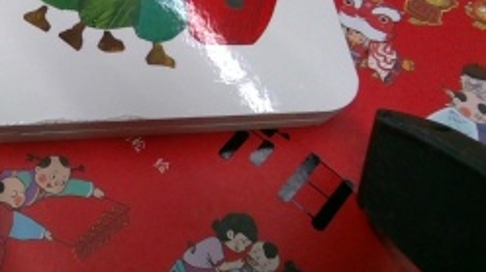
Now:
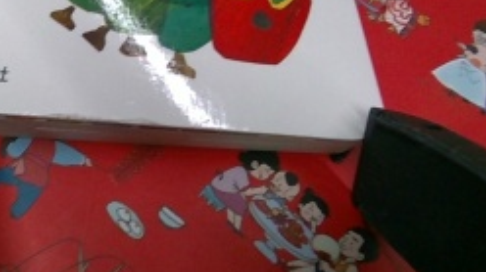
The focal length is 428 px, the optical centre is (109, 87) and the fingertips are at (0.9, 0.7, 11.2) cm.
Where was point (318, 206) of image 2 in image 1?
out of view
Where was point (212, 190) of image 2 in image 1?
[184, 266]
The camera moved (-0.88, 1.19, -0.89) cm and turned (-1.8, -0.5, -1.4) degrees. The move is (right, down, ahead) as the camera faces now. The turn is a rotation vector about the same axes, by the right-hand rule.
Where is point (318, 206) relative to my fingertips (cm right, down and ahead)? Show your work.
Same point in image 1: out of view, so can't triangulate
Depth by eye ≈ 10.4 cm
Right of the camera = (x − centre x) × depth / focal length = (318 − 109) × 10.4 / 428 = 5.1 cm
Down from the camera = (y − centre y) × depth / focal length = (206 − 87) × 10.4 / 428 = 2.9 cm
Offset = (right, down, depth) − fingertips = (5.1, 2.9, 10.4) − (0.9, 0.7, 11.2) = (4.2, 2.2, -0.8) cm
Is that point where the fingertips would close? no
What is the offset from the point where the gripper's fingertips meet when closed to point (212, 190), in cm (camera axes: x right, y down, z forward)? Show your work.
Same point in image 1: (184, 266)
Lens distortion: small
With the camera's turn undone = (184, 266) rotated by (1.8, 0.5, 1.4) degrees = (183, 252)
Parallax in y = 252 − 190 = 62 px
Pixels from centre = 252 − 87 = 165 px
Depth = (focal length × move down − pixels from centre × move ahead) / parallax = (428 × 1.19 − 165 × (-0.89)) / 62 = (509.32 − (-146.85)) / 62 = 656.17 / 62 = 10.6 cm
Right of the camera = (x − centre x) × depth / focal length = (212 − 109) × 10.6 / 428 = 2.6 cm
Down from the camera = (y − centre y) × depth / focal length = (190 − 87) × 10.6 / 428 = 2.6 cm
Offset = (right, down, depth) − fingertips = (2.6, 2.6, 10.6) − (0.9, 0.7, 11.2) = (1.7, 1.9, -0.6) cm
Is that point where the fingertips would close? maybe
